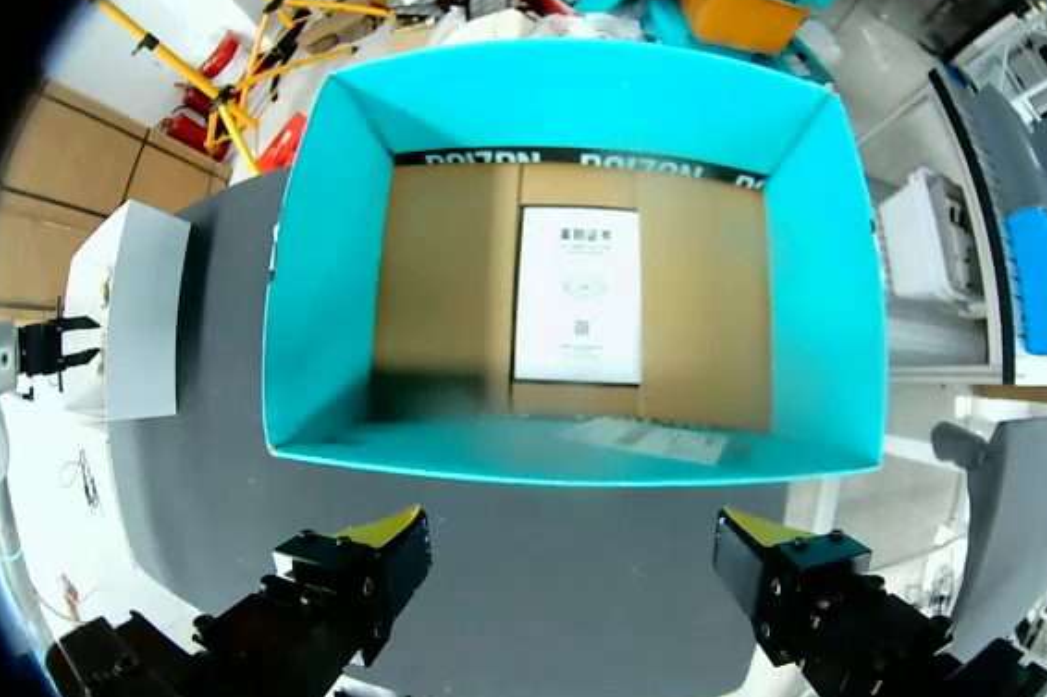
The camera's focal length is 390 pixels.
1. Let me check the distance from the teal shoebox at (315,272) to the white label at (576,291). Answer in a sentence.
Between the teal shoebox and the white label, the distance is 222 mm.
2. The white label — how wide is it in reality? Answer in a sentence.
The width of the white label is 112 mm.
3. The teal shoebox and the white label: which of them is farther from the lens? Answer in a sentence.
Comparing the teal shoebox with the white label, the object at greater depth is the white label.
